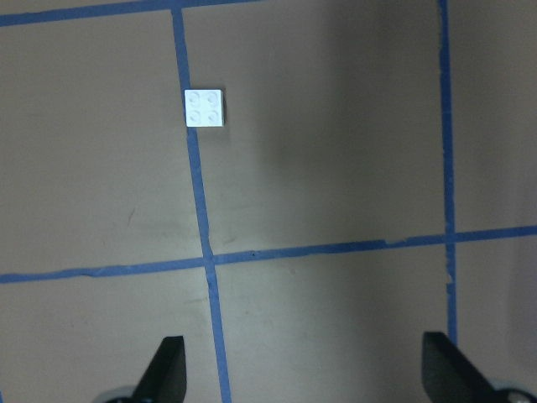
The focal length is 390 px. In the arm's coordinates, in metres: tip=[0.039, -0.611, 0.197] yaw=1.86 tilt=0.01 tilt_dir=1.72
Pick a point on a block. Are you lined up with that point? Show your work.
Block: at (204, 104)
Spot straight below the gripper: (282, 235)
Error right in the image: about -0.069 m
Error up in the image: about 0.125 m
Image right, in the arm's axes = (cos(yaw), sin(yaw)) = (cos(1.86), sin(1.86)) = (-0.285, 0.958)
Image up, in the arm's axes = (-sin(yaw), cos(yaw)) = (-0.958, -0.285)
Move = error right * image right + error up * image up = -0.069 * (-0.285, 0.958) + 0.125 * (-0.958, -0.285) = (-0.100, -0.102) m
Target = tip + move = (0.039, -0.611) + (-0.100, -0.102) = (-0.061, -0.713) m
Distance to move = sqrt((-0.100)^2 + (-0.102)^2) = 0.143 m
Lined up (within 0.02 m)? 0.143 >= 0.02, so no
